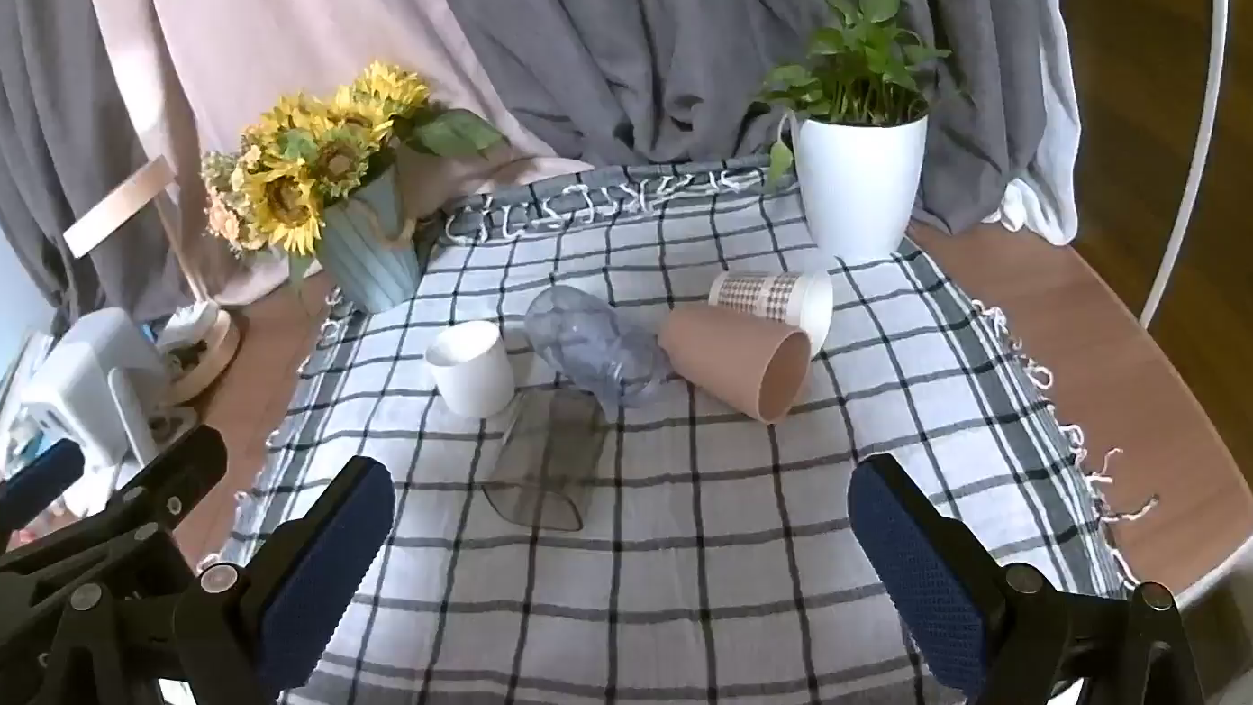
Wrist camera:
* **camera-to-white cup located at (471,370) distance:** 429 mm
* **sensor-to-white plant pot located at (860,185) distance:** 477 mm
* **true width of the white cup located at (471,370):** 64 mm
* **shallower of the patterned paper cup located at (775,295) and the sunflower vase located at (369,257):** the patterned paper cup
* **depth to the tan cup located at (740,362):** 385 mm
